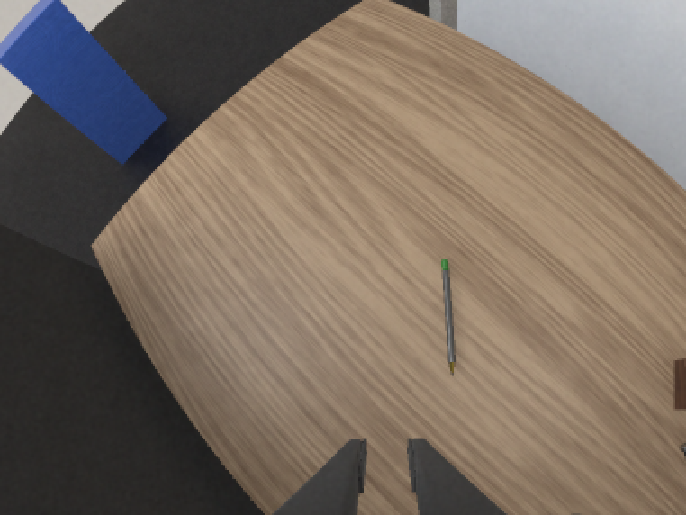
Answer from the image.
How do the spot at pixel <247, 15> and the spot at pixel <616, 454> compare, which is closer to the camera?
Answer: The spot at pixel <616, 454>.
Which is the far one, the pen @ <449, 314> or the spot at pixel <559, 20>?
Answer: The spot at pixel <559, 20>.
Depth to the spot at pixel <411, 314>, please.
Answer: ~43.2cm.
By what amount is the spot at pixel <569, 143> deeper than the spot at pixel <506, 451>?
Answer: ~9.8cm.
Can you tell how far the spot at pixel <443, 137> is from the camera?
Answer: ~49.8cm.
